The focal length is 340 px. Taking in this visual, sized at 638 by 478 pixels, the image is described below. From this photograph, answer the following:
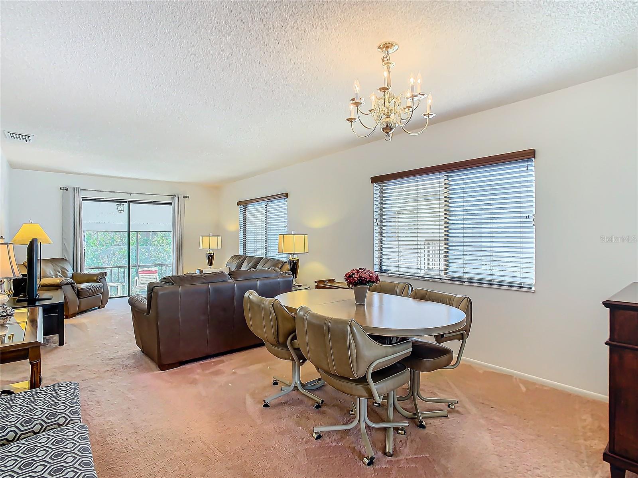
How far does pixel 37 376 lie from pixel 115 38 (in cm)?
214

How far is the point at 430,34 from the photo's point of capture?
207 cm

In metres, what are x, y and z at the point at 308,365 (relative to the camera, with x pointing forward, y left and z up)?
(3.50, 0.11, -1.30)

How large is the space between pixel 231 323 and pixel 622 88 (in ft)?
13.1

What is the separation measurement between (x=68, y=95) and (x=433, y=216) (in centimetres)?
370

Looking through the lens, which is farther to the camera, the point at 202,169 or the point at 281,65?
the point at 202,169

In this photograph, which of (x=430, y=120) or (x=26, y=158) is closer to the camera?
(x=430, y=120)

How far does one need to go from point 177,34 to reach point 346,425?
8.78ft

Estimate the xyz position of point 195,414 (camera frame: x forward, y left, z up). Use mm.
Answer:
(2471, 892, -1273)

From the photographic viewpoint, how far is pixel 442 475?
184cm

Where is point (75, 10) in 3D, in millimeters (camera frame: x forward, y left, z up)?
(1854, 1325, 1243)

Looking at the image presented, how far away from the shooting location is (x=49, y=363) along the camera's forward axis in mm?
3420

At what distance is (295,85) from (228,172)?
4123mm

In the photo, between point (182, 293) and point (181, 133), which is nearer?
point (182, 293)

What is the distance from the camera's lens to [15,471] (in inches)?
46.8

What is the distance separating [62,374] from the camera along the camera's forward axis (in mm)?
3156

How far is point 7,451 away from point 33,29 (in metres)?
2.23

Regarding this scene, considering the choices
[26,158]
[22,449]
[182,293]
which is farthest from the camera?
[26,158]

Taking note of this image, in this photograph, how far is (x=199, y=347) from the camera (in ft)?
11.4

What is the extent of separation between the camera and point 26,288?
4.05 metres

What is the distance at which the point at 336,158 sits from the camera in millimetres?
5020

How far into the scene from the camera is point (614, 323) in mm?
1736

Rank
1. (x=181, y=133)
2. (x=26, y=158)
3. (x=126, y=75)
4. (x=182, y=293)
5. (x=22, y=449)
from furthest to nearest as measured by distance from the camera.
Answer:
1. (x=26, y=158)
2. (x=181, y=133)
3. (x=182, y=293)
4. (x=126, y=75)
5. (x=22, y=449)
